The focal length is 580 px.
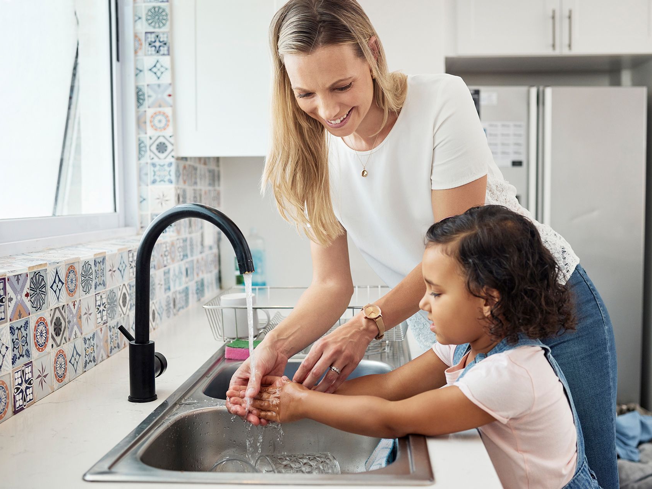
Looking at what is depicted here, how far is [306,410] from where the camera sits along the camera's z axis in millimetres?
908

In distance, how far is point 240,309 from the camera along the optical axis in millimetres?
1455

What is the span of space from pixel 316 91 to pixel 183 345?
2.50 ft

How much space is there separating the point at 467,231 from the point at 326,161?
1.50 ft

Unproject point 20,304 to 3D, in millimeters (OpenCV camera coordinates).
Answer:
(-505, 99, 983)

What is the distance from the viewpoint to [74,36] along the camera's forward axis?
5.44 feet

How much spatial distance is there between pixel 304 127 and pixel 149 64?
960 mm

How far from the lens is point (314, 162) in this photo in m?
1.22

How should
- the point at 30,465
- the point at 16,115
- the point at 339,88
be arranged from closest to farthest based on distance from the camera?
the point at 30,465 < the point at 339,88 < the point at 16,115

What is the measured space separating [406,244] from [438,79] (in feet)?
1.11

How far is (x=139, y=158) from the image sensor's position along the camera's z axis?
76.9 inches

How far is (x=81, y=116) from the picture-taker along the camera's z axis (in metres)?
1.69

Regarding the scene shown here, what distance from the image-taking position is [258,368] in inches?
39.8

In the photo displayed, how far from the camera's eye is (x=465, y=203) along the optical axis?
108 cm

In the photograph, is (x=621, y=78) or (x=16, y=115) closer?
(x=16, y=115)

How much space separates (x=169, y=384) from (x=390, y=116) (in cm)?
68

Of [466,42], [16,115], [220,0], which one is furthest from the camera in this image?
[466,42]

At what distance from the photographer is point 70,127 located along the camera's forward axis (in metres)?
1.62

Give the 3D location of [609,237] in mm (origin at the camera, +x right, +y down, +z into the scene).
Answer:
(1231, -32, 2503)

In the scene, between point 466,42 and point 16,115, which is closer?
point 16,115

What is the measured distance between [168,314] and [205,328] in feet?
0.59

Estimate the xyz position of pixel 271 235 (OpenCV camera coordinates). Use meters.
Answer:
(-0.24, -0.04, 2.57)

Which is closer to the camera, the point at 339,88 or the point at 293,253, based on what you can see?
the point at 339,88
